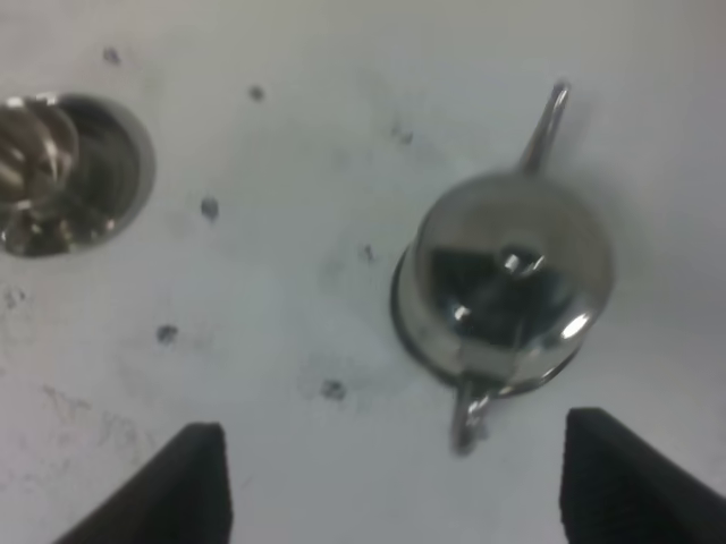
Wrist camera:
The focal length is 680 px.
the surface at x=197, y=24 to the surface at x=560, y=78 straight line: 20.6 cm
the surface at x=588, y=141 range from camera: 36.2 cm
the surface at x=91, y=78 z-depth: 38.6 cm
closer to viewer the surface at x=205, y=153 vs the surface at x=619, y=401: The surface at x=619, y=401
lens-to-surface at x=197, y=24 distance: 39.4 cm
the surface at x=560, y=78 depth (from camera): 37.2 cm
